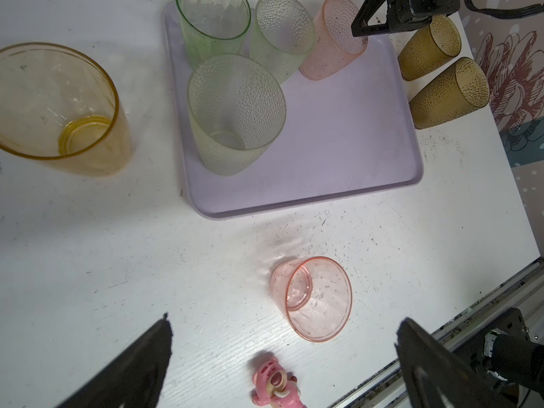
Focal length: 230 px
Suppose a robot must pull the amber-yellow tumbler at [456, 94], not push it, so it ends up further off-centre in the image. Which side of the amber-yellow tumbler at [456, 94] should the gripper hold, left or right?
right

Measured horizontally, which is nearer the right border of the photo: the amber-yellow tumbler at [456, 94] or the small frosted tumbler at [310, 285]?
the amber-yellow tumbler

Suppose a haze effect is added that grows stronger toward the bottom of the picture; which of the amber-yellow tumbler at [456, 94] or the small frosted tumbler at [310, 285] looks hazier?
the small frosted tumbler

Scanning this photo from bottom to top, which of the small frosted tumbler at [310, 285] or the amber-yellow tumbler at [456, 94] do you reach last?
the amber-yellow tumbler

